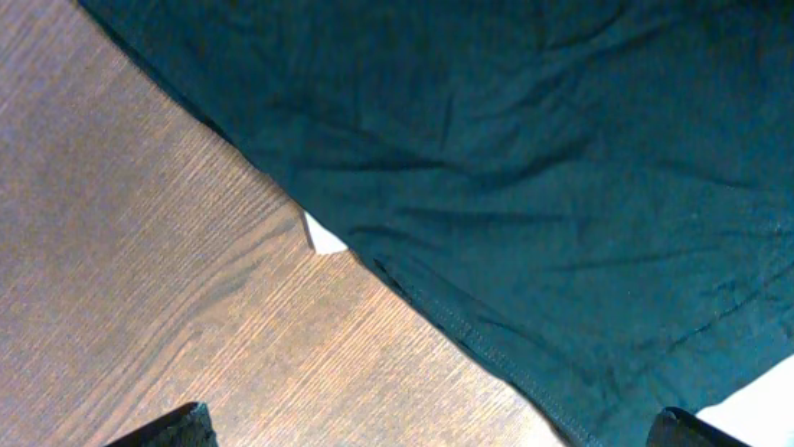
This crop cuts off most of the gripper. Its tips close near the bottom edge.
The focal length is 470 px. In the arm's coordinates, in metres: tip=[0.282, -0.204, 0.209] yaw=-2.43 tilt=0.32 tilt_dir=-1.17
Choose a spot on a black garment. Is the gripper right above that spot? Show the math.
Black garment: pixel (597, 167)
Where the gripper would land: (399, 271)
Offset right in the picture ≈ 0.130 m
Offset up in the picture ≈ 0.068 m
Picture right, in the arm's axes = (cos(yaw), sin(yaw)) = (cos(-2.43), sin(-2.43)) = (-0.757, -0.653)
Picture up, in the arm's axes = (-sin(yaw), cos(yaw)) = (0.653, -0.757)
Move = offset right × picture right + offset up × picture up = 0.130 × (-0.757, -0.653) + 0.068 × (0.653, -0.757) = (-0.054, -0.136) m
New position = tip + move = (0.282, -0.204) + (-0.054, -0.136) = (0.228, -0.340) m
Distance to move = √((-0.054)² + (-0.136)²) = 0.146 m
Lined up (within 0.02 m)? 0.146 ≥ 0.02, so no
